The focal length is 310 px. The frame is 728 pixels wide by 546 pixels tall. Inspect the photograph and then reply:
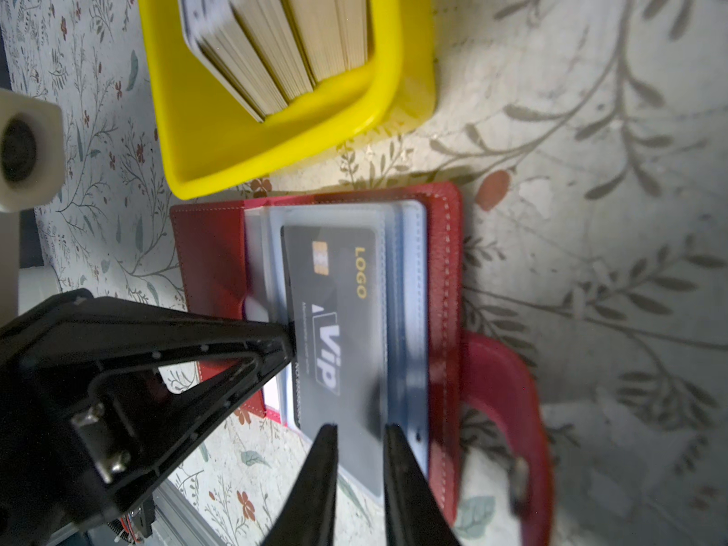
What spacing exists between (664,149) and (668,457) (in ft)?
0.212

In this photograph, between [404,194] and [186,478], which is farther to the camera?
[186,478]

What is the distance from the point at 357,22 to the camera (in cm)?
7.5

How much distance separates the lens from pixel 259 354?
0.411 feet

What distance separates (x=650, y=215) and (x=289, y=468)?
175mm

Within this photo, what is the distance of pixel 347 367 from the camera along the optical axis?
0.356 ft

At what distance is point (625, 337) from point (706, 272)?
0.019 m

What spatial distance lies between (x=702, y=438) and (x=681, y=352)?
18 millimetres

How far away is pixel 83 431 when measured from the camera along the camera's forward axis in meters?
0.100

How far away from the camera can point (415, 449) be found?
99 millimetres

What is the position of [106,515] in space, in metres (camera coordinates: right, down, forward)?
(-0.091, 0.080, 0.108)

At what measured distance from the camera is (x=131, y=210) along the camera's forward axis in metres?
0.235

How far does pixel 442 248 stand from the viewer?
0.280ft

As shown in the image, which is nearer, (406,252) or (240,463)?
(406,252)

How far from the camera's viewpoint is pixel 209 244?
0.513 ft

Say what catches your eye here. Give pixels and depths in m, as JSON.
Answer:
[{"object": "black card", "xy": [334, 321], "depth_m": 0.110}]

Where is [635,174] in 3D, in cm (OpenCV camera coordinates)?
(5.9, -2.0, 6.7)

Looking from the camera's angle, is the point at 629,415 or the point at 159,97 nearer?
the point at 629,415
